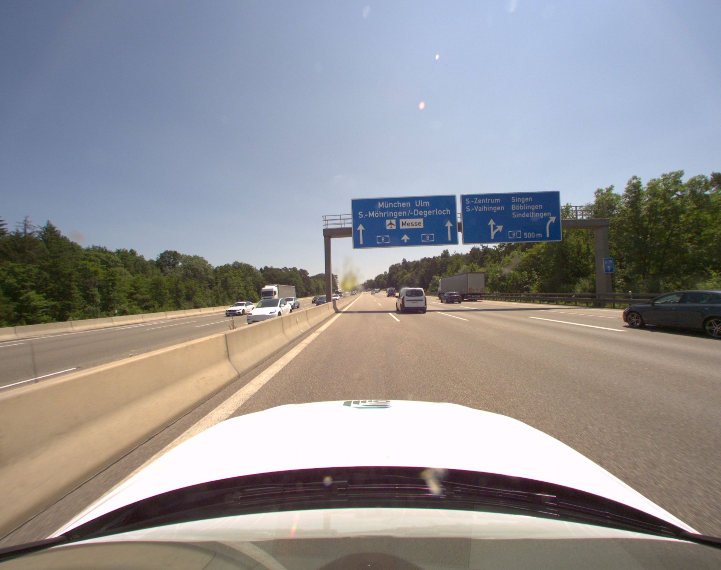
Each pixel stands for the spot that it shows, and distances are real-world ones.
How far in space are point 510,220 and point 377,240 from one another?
37.2ft

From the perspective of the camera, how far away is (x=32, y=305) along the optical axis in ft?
141

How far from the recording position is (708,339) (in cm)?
818

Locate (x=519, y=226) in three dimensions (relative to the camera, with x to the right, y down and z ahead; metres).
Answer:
(13.50, -4.83, 24.51)

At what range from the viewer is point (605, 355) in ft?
21.2

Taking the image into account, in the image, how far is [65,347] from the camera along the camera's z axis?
42.8 ft

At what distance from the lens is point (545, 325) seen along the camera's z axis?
39.6 feet

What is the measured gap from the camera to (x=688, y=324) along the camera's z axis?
9204 mm

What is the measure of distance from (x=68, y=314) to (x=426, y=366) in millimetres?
63306

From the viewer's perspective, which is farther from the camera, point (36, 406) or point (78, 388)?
point (78, 388)

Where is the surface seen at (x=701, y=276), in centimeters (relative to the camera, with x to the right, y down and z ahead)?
(2779, -69, 2337)

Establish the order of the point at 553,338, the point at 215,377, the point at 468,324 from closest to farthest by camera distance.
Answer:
the point at 215,377, the point at 553,338, the point at 468,324

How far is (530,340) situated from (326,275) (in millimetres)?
18428

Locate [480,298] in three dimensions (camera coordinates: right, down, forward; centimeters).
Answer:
(1567, 178, 3768)

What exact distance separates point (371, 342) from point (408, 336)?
1606mm

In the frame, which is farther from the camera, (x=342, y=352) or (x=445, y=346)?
(x=445, y=346)

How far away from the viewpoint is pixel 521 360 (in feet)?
20.1

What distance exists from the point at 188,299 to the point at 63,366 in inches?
2945

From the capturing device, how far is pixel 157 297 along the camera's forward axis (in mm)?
66465

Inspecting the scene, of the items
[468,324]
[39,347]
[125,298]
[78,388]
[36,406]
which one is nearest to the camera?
[36,406]

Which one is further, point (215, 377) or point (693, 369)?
point (693, 369)

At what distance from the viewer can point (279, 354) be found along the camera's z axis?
7.24 m

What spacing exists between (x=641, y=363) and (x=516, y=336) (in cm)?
367
